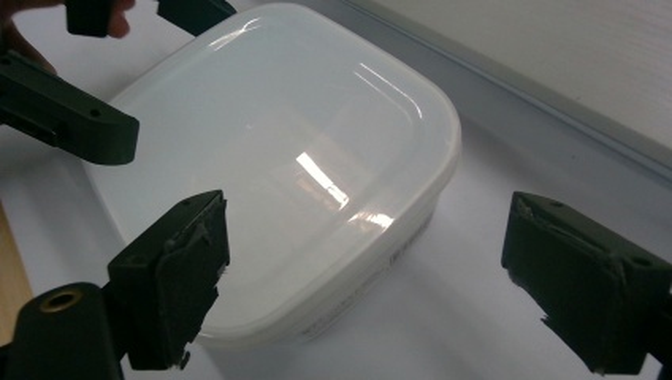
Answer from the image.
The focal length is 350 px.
From the camera's point of view, is the point at (105, 76) more than 400 millimeters away? Answer: No
is the point at (54, 94) more distant from the lens than the point at (560, 311) Answer: Yes
Which one is more distant from the lens: the point at (558, 320) or the point at (634, 238)? Answer in a sentence. Answer: The point at (634, 238) is the more distant one.
Distance, the point at (560, 311) to the point at (634, 238)? Tell me briefly. Answer: Somewhere around 103 millimeters.
how far apart the point at (351, 333) and the point at (64, 208)
Tell me briefly. Answer: Approximately 186 millimeters.
Which of the two, the point at (351, 333) or the point at (64, 208), is further from the camera? Answer in a sentence. Answer: I'd go with the point at (64, 208).
